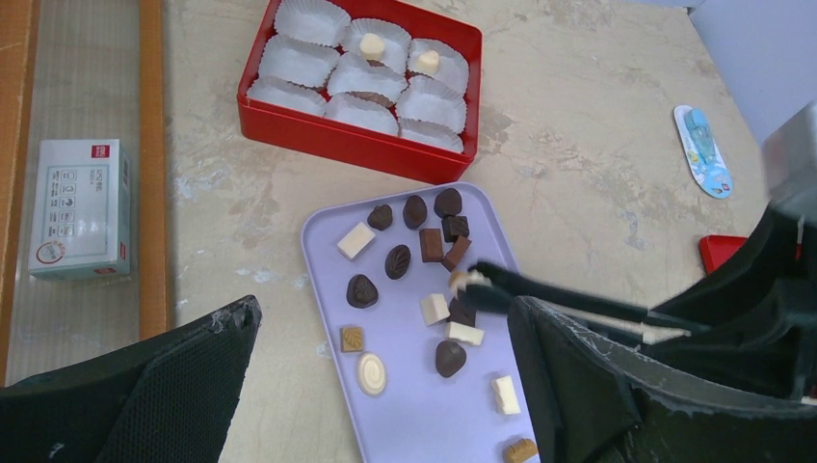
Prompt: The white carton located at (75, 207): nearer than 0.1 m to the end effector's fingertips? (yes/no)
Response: No.

